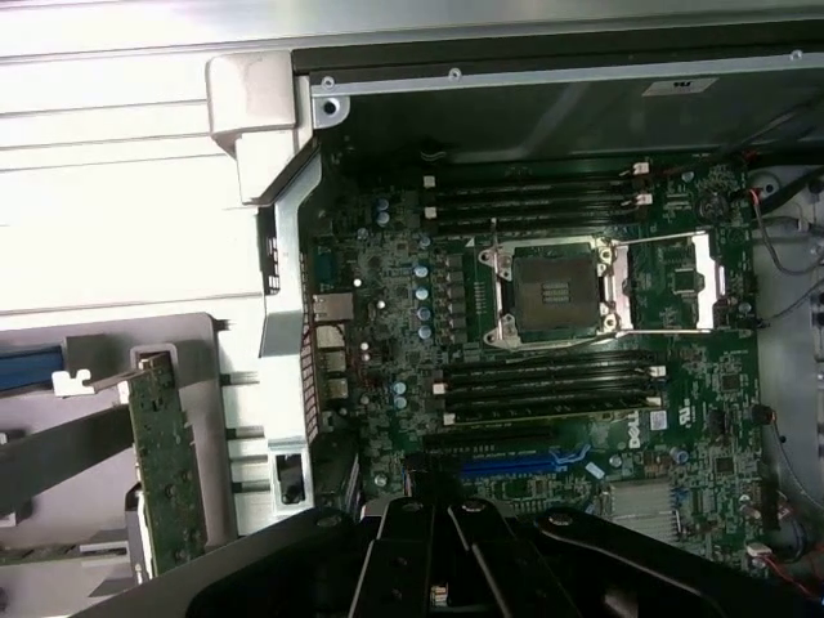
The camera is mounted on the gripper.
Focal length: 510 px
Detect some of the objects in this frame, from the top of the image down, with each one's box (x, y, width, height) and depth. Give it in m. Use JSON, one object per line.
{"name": "green circuit board", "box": [308, 157, 454, 413], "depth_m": 0.347}
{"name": "blue plastic part", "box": [315, 252, 22, 33], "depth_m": 0.339}
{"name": "green circuit board", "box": [118, 353, 88, 221], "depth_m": 0.307}
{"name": "blue plastic part", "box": [461, 444, 130, 35], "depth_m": 0.348}

